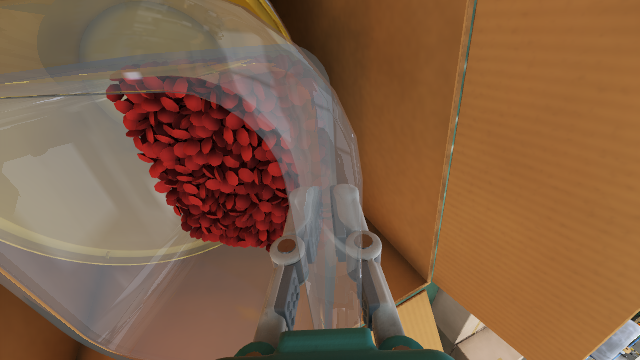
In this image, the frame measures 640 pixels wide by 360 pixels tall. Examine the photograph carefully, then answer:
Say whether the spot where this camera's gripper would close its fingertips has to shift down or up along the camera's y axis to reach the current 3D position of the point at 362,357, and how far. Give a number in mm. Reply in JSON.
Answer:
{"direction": "down", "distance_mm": 21}

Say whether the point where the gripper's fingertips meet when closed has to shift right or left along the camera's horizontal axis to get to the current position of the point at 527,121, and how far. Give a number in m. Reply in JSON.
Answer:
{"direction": "right", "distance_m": 0.117}

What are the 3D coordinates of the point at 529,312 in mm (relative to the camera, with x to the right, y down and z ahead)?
(168, 106, 208)

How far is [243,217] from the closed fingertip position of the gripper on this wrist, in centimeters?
7.7

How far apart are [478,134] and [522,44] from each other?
0.190 feet

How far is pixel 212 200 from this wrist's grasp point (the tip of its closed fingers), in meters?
0.091

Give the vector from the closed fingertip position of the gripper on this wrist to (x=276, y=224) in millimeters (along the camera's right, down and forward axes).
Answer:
(-32, 15, 57)

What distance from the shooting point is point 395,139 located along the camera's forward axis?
0.260m

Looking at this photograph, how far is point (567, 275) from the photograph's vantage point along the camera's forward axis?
16.9cm

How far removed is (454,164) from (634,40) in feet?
0.366

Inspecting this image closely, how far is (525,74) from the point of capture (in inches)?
5.53

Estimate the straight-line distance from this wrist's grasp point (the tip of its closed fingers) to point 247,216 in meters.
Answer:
0.078

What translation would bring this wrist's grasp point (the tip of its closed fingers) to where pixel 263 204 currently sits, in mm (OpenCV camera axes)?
(-40, 1, 51)

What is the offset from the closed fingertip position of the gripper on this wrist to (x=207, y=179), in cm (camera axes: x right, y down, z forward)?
(-7.5, -1.5, 4.8)

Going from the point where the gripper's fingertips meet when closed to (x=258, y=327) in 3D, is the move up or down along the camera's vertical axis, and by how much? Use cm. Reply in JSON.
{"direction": "down", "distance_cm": 2.7}

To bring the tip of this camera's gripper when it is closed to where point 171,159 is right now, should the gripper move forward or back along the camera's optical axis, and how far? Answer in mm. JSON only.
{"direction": "forward", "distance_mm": 34}

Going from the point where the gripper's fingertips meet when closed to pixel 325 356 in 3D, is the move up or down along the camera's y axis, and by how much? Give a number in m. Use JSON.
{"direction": "down", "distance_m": 0.021}

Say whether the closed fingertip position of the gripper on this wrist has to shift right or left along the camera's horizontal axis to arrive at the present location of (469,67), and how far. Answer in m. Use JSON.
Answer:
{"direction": "right", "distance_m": 0.092}

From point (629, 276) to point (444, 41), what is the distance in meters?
0.170

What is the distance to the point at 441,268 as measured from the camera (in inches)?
10.99
